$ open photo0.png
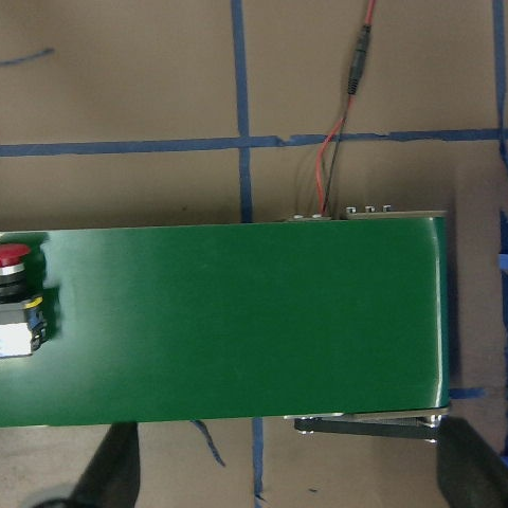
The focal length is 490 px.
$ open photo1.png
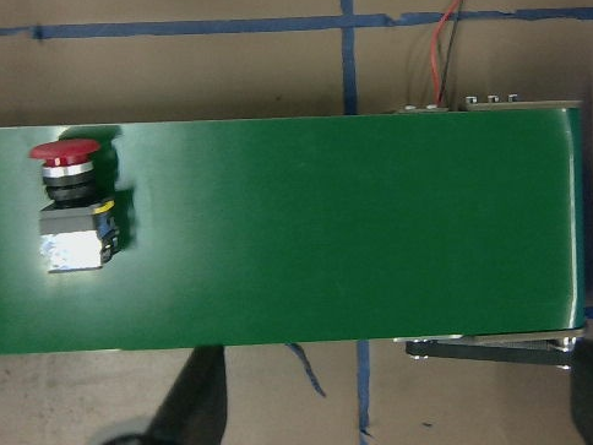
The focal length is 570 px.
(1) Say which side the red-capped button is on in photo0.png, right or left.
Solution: left
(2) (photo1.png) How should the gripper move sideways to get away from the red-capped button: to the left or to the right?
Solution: right
